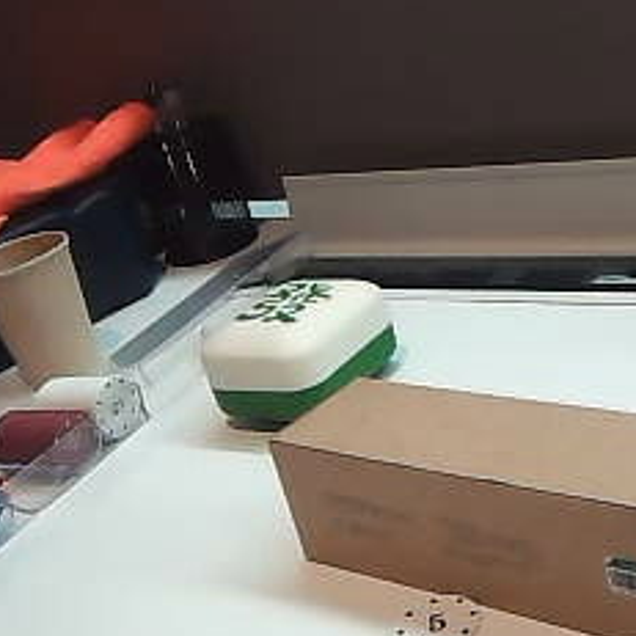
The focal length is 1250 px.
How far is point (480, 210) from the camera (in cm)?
92.0
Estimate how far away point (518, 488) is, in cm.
48.8
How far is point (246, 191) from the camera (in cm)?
108.6
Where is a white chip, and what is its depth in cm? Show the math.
Pixel: (436, 623)
Opposite edges: (397, 624), (480, 624)
Size in the image = 480 - 397 = 83 px
Actual size ≈ 3.7 cm
Depth = focal length · actual size / size in the image = 1250 · 3.7 / 83 = 55.7 cm
